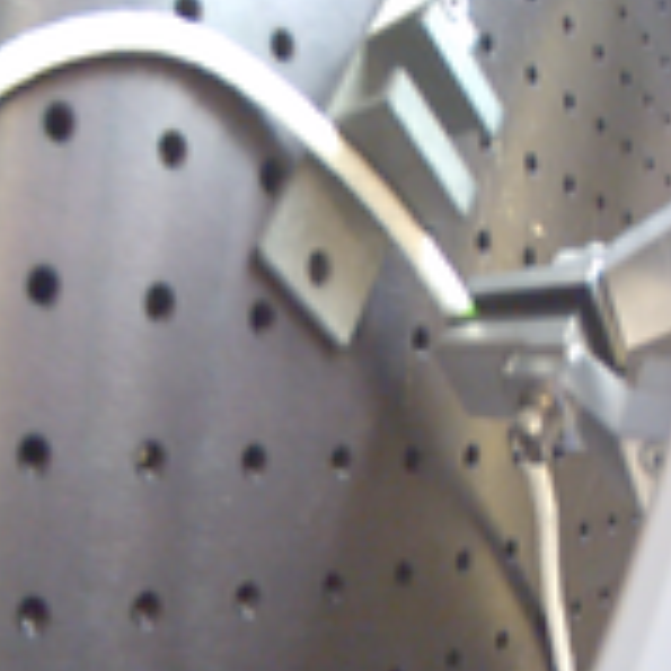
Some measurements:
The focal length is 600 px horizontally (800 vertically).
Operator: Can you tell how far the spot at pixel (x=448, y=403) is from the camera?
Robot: 16.5 cm
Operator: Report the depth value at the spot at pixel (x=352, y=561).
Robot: 14.5 cm
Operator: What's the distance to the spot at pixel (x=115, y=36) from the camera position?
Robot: 10.5 cm
